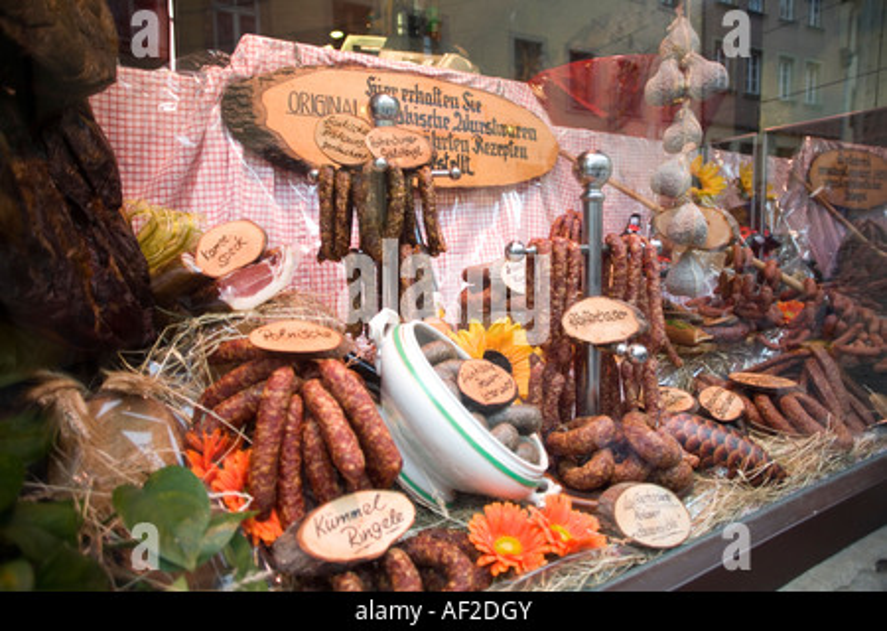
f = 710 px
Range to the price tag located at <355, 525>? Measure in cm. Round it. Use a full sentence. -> Looking through the camera, the price tag located at <355, 525> is about 93 cm away.
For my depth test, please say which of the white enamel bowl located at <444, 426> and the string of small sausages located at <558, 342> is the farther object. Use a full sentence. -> Of the pair the white enamel bowl located at <444, 426> and the string of small sausages located at <558, 342>, the one farther out is the string of small sausages.
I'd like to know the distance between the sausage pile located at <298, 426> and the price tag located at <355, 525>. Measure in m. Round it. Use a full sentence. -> The real-world distance between the sausage pile located at <298, 426> and the price tag located at <355, 525> is approximately 0.17 m.
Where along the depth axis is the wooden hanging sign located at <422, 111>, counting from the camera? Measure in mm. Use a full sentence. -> From the viewpoint of this photo, the wooden hanging sign located at <422, 111> is 2044 mm away.
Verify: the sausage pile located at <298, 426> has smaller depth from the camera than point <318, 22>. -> Yes.
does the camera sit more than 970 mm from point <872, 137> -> Yes.
